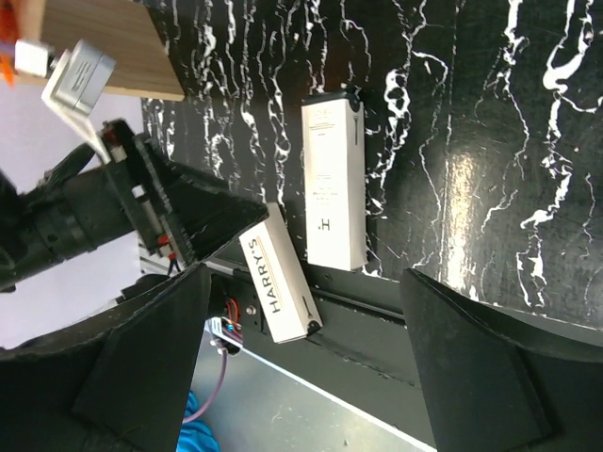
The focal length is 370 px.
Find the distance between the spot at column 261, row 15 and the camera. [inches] Approx. 17.5 inches
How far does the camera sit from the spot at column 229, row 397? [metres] Approx. 0.625 metres
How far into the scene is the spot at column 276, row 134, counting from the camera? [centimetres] Approx. 45.6 centimetres
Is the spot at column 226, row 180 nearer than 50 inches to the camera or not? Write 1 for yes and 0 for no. 1
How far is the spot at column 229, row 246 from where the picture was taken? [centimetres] Approx. 56.5 centimetres
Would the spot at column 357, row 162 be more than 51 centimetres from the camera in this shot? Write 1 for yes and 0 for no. 0
